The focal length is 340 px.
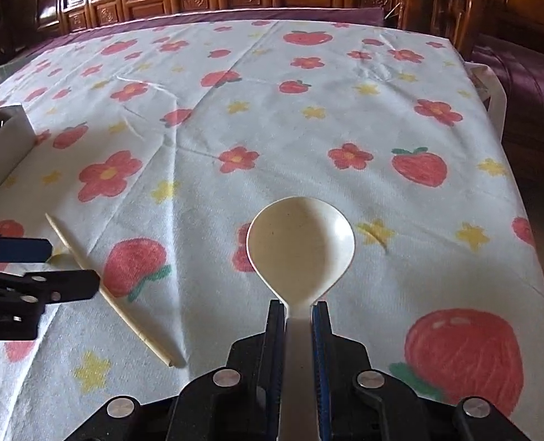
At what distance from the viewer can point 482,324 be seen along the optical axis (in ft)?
0.553

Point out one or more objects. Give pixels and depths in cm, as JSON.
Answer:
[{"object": "spoon", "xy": [300, 243], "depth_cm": 17.3}, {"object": "chopstick", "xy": [130, 319], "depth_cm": 19.2}]

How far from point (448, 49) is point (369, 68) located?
0.208 metres

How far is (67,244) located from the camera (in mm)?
236

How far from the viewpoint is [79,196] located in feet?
0.902

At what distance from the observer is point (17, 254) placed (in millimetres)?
201

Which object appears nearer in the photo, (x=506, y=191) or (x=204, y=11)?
(x=506, y=191)

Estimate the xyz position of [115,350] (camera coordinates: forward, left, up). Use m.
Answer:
(0.178, 0.095, -0.076)

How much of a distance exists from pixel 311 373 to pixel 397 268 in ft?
0.394

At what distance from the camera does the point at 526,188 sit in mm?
799

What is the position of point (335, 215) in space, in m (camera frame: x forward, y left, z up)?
(0.181, -0.034, 0.003)

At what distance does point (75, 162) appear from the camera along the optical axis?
0.312 meters

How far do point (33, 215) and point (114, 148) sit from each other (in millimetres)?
107

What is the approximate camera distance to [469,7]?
50.2 cm

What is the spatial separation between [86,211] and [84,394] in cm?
15.5

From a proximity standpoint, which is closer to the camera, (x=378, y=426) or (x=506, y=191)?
(x=378, y=426)

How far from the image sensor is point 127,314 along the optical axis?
194 mm

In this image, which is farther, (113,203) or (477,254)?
(113,203)
